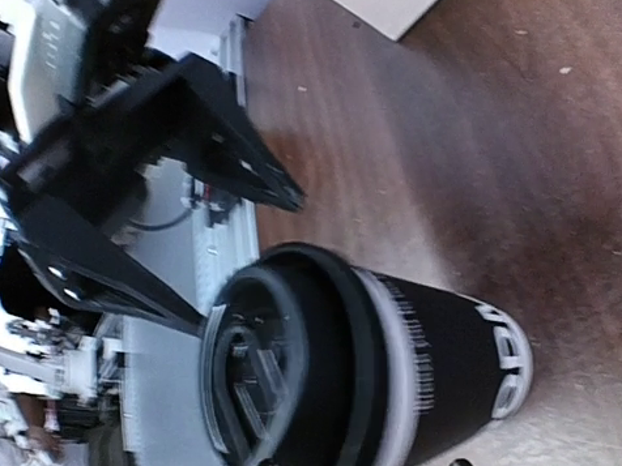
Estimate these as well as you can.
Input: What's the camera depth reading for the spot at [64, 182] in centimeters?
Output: About 16.6 cm from the camera.
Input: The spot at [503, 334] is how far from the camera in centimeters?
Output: About 16.3 cm from the camera.
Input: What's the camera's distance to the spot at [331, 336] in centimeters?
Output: That's 11.3 cm.
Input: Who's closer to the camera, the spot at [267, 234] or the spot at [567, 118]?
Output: The spot at [567, 118], by the look of it.
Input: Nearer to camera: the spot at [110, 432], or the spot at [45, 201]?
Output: That's the spot at [45, 201].
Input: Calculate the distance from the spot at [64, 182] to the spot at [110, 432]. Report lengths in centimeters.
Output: Somewhere around 89.4 cm.
